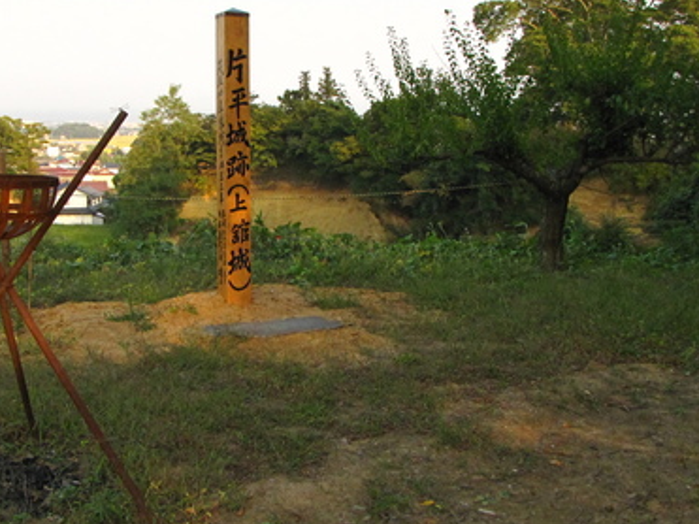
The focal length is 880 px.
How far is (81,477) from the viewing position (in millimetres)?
3726

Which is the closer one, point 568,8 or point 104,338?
point 104,338

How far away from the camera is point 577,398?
512 centimetres

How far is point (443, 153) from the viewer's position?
8.93 metres

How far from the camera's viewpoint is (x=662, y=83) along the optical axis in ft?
28.7

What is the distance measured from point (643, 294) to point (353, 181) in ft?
50.1

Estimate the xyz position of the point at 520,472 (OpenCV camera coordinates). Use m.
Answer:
(0.76, 0.93, 4.07)

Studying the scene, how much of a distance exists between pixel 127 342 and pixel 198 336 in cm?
52

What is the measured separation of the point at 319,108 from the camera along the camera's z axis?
75.6ft

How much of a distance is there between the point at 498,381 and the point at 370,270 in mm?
3657

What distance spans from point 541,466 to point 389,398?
1.12 meters

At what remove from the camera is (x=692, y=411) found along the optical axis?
4967mm

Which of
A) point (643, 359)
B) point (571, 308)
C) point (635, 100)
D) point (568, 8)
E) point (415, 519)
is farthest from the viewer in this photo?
point (568, 8)

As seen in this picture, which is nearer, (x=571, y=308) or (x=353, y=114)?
(x=571, y=308)

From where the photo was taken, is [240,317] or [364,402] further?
[240,317]

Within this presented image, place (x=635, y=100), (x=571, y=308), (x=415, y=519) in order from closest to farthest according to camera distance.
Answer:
(x=415, y=519) < (x=571, y=308) < (x=635, y=100)

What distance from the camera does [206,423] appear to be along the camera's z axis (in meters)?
4.42

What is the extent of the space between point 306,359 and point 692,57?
19.9ft

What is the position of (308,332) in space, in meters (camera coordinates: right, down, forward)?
(-0.31, 0.51, 6.47)

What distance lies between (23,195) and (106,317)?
11.3 ft

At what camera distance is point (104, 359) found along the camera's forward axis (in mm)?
5545

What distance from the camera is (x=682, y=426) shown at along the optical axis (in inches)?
186

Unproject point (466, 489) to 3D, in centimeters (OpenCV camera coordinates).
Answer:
(49, 96, 387)
